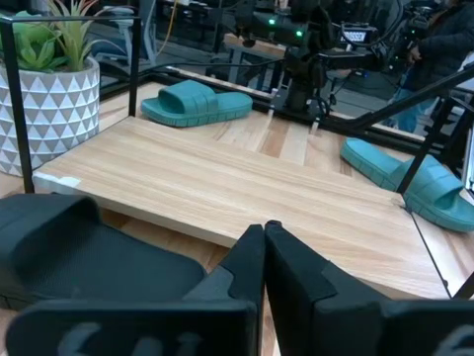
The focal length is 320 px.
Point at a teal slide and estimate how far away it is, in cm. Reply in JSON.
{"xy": [188, 107], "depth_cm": 56.3}
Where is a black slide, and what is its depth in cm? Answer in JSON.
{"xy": [13, 251], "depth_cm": 20.9}
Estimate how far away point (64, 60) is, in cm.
35.4
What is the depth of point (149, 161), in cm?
37.4
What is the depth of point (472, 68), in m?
0.634
